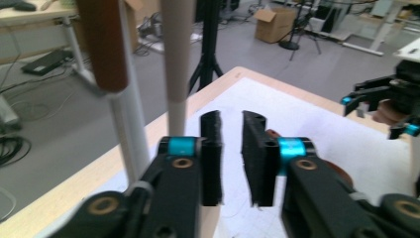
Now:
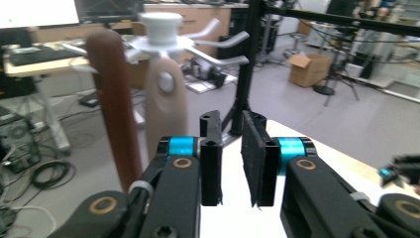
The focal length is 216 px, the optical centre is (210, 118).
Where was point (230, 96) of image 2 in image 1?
[196, 55]
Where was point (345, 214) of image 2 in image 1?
on the gripper
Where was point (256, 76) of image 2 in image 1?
[221, 34]
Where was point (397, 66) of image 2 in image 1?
[354, 20]
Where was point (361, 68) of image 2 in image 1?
[323, 22]
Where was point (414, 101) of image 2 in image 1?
[369, 52]
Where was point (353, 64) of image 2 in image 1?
[315, 18]
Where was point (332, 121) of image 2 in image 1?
[297, 74]
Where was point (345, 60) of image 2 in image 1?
[308, 15]
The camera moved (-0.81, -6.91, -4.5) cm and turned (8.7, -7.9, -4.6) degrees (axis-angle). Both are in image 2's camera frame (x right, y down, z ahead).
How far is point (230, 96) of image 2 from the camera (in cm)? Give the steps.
Match in image 1: (196, 55)
Lens distortion: small
With the camera's turn undone = (196, 55) rotated by (-8.7, 7.9, 4.6) degrees = (229, 90)
Parallax in y = 90 - 96 = -6 px, too small to triangulate
Estimated depth: about 249.0 cm
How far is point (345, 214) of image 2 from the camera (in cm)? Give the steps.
Match in image 1: it moves with the camera, so can't triangulate
Estimated depth: about 5.0 cm
